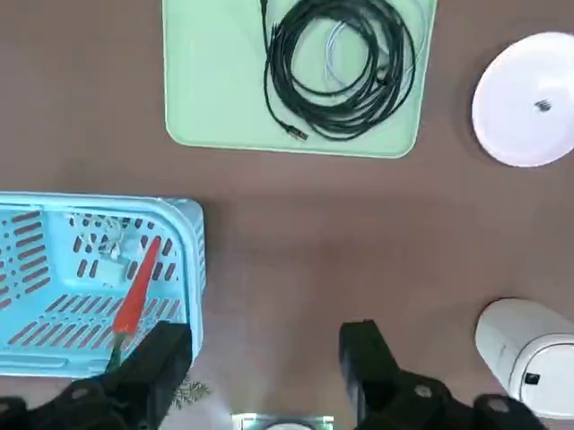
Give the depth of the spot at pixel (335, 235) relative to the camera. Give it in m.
The spot at pixel (335, 235) sits about 0.569 meters away.
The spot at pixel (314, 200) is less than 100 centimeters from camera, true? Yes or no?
yes
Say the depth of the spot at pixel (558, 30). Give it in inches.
19.1 inches, roughly.
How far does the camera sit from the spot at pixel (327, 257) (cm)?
I'd estimate 57.9 centimeters.
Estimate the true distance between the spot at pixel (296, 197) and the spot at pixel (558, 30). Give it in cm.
Approximately 43.9 centimeters.
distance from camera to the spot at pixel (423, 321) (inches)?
Depth: 23.9 inches.
